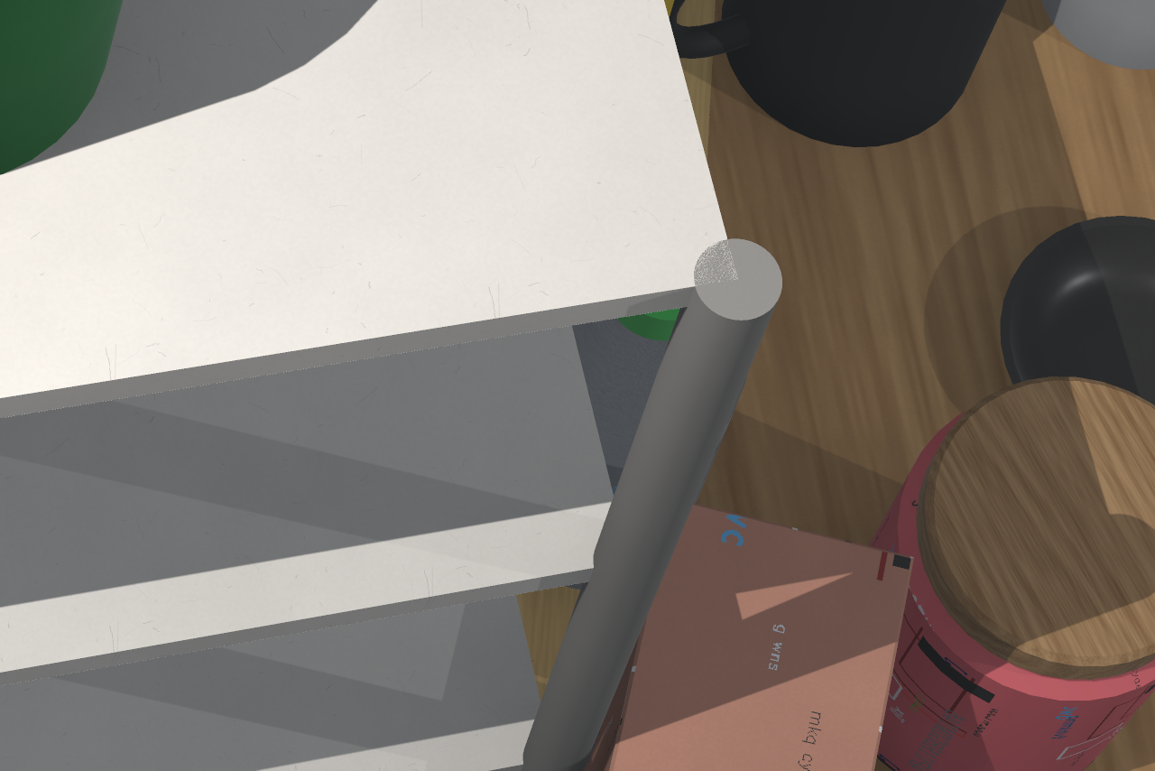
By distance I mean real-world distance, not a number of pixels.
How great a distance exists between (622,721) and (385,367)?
0.454 feet

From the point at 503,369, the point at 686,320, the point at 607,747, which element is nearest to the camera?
the point at 686,320

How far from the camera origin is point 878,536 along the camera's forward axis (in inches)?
38.00

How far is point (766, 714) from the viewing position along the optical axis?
0.83m

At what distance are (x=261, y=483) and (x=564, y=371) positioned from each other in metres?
0.07

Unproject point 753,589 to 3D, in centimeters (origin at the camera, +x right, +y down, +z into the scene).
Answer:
(4.3, 4.9, 84.5)

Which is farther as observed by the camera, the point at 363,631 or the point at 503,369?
the point at 363,631

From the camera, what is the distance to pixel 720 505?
1.04 meters

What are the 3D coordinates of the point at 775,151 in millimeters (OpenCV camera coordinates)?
(62, -73, 1089)

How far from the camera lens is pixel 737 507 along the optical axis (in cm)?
104.1

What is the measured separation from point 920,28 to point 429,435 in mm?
345

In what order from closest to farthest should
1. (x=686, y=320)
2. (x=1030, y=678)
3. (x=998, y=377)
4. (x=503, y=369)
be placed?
1. (x=686, y=320)
2. (x=503, y=369)
3. (x=1030, y=678)
4. (x=998, y=377)

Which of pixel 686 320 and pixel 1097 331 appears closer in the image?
pixel 686 320

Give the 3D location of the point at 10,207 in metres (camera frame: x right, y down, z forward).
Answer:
(-0.095, -0.030, 0.581)

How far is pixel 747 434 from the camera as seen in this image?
3.447 ft

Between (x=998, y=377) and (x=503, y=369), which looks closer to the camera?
(x=503, y=369)

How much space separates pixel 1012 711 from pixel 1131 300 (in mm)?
195

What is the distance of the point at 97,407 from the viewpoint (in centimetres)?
71.9

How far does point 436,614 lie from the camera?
859 millimetres

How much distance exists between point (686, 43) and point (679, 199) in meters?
0.47

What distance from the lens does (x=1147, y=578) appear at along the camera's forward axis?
91.2cm

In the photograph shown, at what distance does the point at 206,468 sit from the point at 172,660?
140mm

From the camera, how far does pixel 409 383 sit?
2.394 ft
